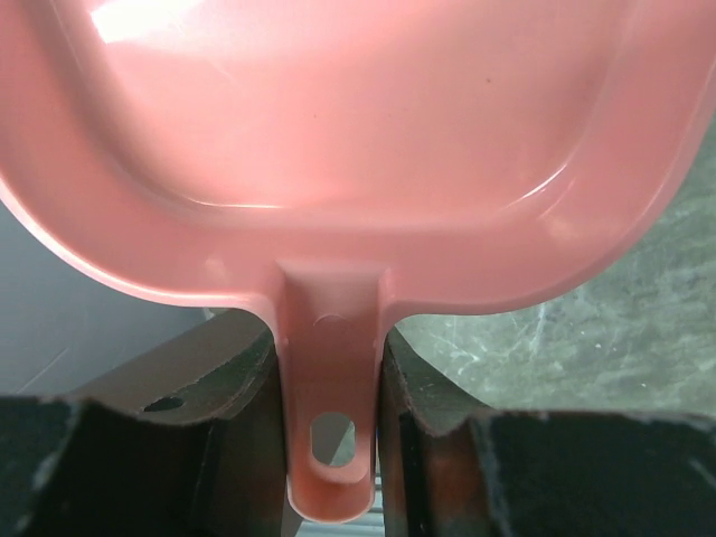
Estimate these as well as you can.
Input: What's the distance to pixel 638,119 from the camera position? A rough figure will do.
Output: 88 millimetres
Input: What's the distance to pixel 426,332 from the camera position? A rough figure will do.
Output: 380 millimetres
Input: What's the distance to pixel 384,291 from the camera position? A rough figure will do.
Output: 102 millimetres
